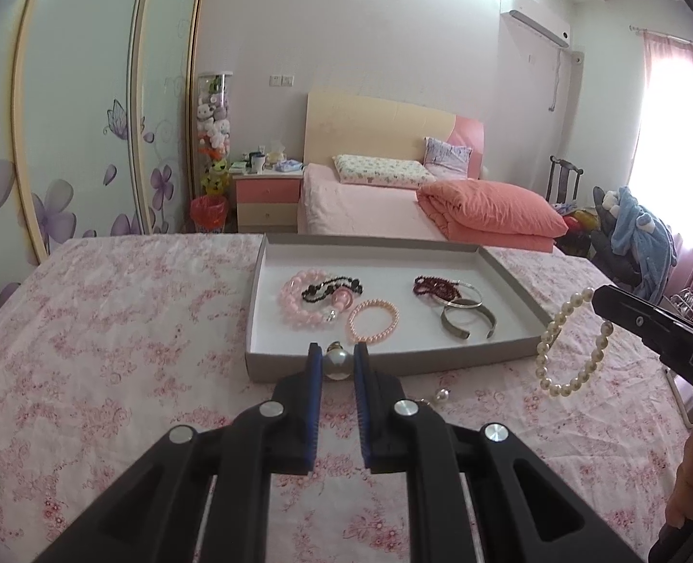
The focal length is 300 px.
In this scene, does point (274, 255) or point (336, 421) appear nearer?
point (336, 421)

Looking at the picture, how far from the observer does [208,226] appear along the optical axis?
176.5 cm

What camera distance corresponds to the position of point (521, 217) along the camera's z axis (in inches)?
46.23

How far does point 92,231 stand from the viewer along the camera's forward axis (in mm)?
841

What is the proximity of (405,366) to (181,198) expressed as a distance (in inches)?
82.30

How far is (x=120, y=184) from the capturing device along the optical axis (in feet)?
3.36

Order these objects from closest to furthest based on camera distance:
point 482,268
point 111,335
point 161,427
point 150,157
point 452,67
point 161,427 < point 111,335 < point 482,268 < point 150,157 < point 452,67

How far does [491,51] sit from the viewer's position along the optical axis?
5.693 ft

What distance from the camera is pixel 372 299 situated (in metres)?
0.33

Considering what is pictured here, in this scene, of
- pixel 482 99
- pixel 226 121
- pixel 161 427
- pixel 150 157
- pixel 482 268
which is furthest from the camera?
pixel 482 99

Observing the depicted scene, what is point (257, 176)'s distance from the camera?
1777mm

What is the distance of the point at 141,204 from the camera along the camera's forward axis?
1.23 metres

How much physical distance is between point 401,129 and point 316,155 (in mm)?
684

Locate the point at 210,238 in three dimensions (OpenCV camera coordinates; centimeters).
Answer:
(-20.9, -6.7, 41.7)

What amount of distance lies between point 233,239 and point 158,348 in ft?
0.75

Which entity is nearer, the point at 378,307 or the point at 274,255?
the point at 378,307

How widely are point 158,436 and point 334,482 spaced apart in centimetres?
13.0

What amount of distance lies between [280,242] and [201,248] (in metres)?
0.12

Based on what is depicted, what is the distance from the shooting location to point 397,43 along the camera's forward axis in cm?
167.5

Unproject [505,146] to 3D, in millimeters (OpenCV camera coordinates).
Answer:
(1502, -1255, 2274)

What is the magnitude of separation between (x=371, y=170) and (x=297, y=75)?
92.3 centimetres

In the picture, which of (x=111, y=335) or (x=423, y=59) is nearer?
(x=111, y=335)

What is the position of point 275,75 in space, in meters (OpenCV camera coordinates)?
(-0.495, -1.472, 1.702)
